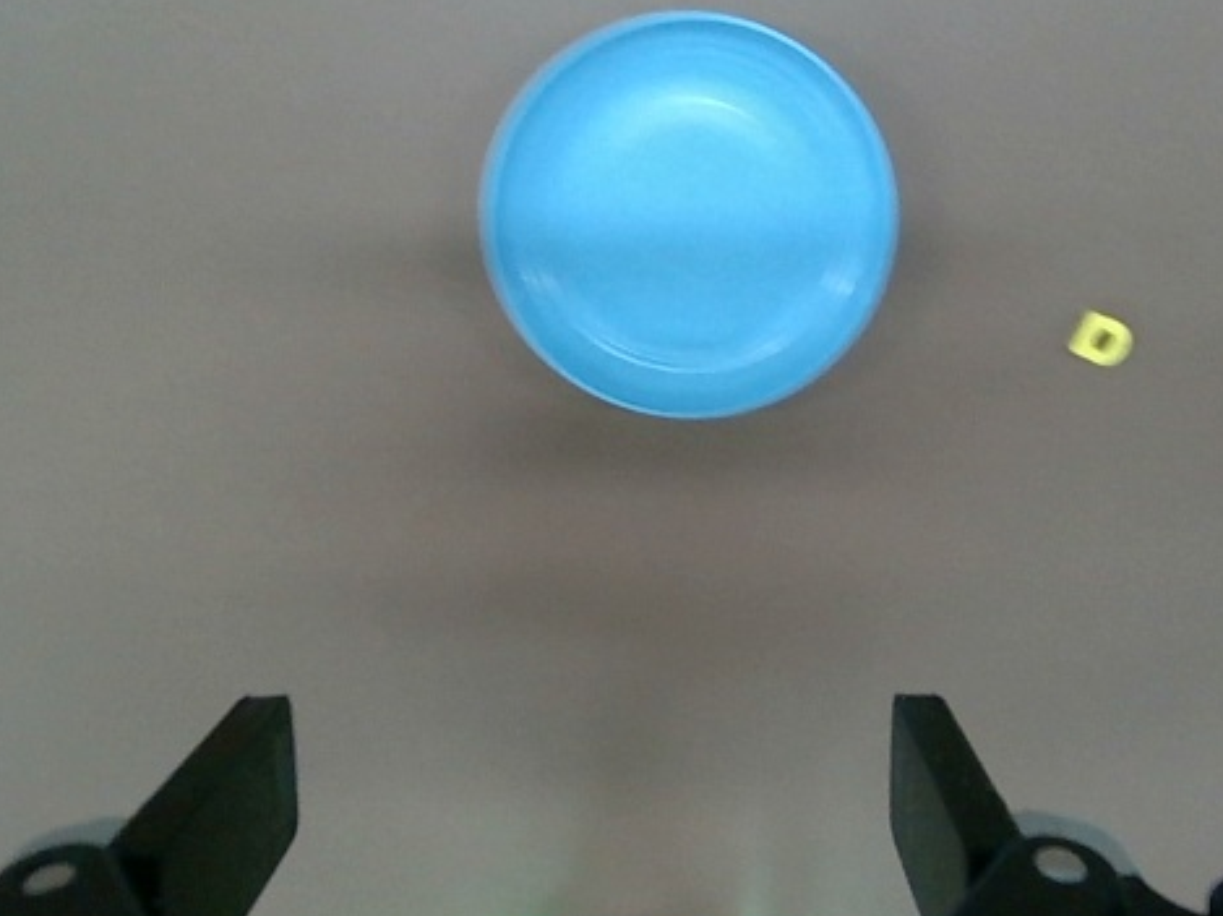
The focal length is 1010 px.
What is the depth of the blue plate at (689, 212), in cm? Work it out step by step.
Real size ≈ 19.9 cm
Edges: (481, 215), (898, 215)
Apparent size = 898 - 481 = 417 px
Depth = focal length · real size / apparent size = 1010 · 19.9 / 417 = 48.2 cm
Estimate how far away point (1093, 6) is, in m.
0.477
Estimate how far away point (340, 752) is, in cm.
60.0
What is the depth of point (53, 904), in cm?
9.9
